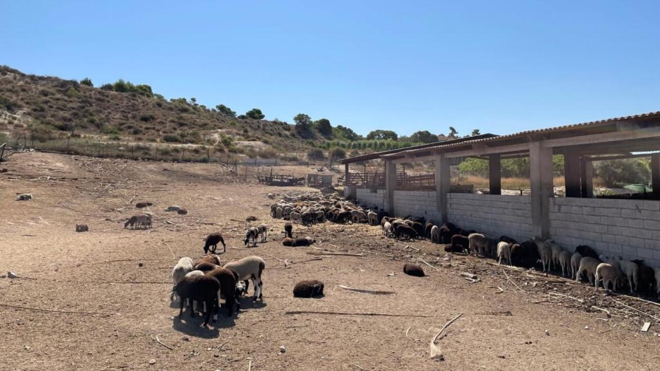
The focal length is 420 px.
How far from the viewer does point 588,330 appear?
7820 millimetres

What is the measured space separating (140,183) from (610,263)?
30.4m

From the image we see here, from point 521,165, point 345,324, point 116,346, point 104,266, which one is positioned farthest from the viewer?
point 521,165

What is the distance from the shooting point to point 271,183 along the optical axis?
42031 millimetres

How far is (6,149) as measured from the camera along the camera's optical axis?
33.1 meters

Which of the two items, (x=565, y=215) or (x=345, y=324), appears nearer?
(x=345, y=324)

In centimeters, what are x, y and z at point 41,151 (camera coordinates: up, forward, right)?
(287, 3488, -2401)

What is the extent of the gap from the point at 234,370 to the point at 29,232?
1591 centimetres

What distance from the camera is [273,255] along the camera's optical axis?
567 inches

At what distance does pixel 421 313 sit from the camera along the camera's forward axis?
8.31 metres

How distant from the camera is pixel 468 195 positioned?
62.1 feet

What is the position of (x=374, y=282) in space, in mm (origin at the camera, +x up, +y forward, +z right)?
(-2527, 10914, 1167)

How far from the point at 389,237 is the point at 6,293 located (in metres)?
14.6

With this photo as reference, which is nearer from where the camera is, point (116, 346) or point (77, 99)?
point (116, 346)

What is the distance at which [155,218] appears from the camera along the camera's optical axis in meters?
22.6

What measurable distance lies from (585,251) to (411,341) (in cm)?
844

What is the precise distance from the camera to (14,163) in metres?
30.1

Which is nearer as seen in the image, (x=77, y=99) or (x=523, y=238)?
(x=523, y=238)

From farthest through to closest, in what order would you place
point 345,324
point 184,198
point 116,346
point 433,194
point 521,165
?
point 521,165 > point 184,198 > point 433,194 > point 345,324 > point 116,346

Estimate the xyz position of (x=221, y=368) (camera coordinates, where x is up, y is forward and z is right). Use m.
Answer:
(-2.47, 5.67, -1.47)

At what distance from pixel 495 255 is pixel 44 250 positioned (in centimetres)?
1514

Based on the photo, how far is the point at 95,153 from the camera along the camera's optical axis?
3772 centimetres

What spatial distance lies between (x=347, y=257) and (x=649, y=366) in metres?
9.19
